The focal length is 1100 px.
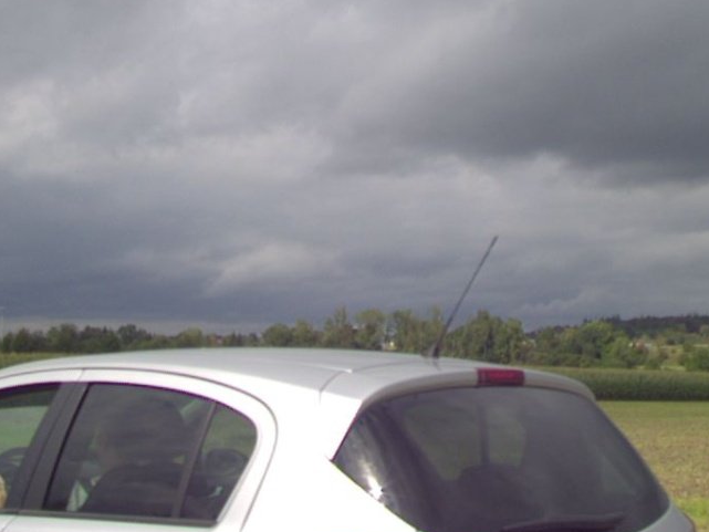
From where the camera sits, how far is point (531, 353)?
2.28 m

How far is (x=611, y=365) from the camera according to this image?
2.15 meters

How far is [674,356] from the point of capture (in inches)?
83.6

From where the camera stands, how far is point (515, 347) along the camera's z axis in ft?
8.68

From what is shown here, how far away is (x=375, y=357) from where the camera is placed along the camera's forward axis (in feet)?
8.31

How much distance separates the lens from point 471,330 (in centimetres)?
252

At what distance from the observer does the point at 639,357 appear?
7.03 ft
